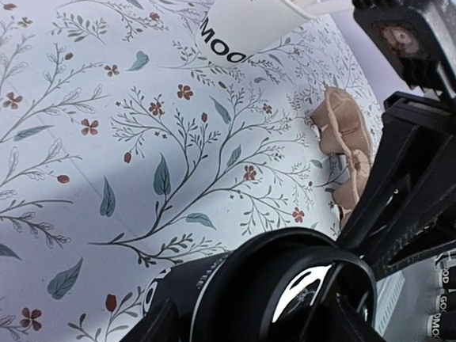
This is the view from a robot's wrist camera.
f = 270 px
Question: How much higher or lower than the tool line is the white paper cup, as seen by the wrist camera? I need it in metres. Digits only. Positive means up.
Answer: 0.119

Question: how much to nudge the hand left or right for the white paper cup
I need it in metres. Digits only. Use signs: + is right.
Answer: -0.008

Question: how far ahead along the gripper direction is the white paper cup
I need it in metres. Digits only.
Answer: 0.185

